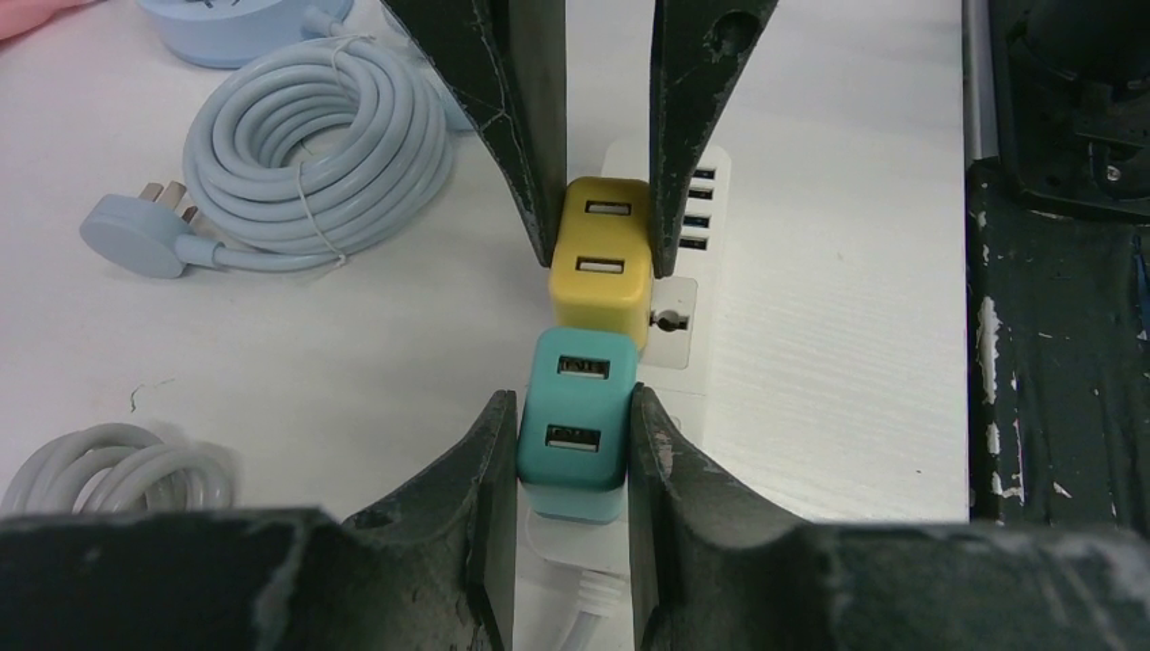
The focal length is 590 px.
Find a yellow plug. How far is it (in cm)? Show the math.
Position in the image: (601, 263)
Opposite edges: (554, 256), (651, 265)
Size in pixels = √((651 − 554)² + (265 − 256)²) = 97 px
True size ≈ 2.5 cm
Distance = focal length × true size / size in pixels = 590 × 2.5 / 97 = 15.2 cm
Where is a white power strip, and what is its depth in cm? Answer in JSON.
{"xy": [581, 545], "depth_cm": 16.5}
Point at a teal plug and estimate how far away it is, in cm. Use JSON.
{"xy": [585, 366], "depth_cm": 14.4}
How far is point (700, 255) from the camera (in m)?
0.209
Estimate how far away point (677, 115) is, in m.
0.112
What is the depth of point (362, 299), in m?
0.243
